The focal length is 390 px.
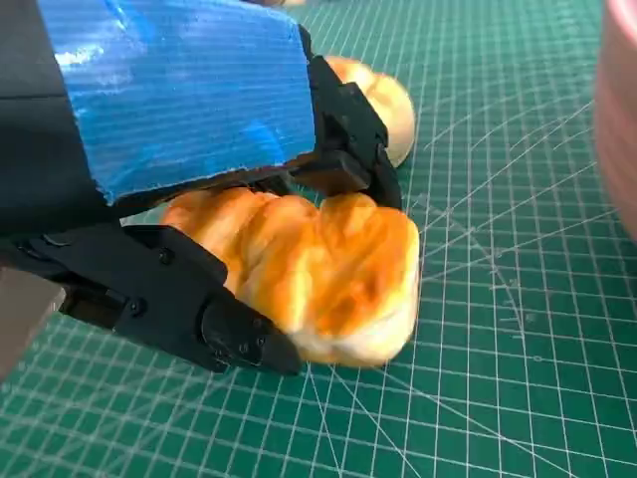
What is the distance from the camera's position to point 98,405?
6.11 inches

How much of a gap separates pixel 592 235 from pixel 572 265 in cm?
1.9

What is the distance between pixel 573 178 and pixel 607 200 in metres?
0.018

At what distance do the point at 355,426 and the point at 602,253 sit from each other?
12.1cm

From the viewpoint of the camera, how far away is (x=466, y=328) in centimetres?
14.8

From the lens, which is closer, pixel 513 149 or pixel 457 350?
pixel 457 350

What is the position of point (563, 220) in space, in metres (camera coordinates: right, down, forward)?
(0.109, -0.009, 0.171)

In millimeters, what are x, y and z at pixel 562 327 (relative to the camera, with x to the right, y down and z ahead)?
(90, 31, 142)

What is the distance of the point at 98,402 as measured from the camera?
156 mm

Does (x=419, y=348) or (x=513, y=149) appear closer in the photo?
(x=419, y=348)

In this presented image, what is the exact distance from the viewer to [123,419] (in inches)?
5.88

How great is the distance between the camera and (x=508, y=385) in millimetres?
132

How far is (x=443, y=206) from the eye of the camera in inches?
7.42

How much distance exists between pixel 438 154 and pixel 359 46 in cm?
14.9

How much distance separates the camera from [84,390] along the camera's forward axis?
16.0 centimetres

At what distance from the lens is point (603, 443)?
0.385 ft
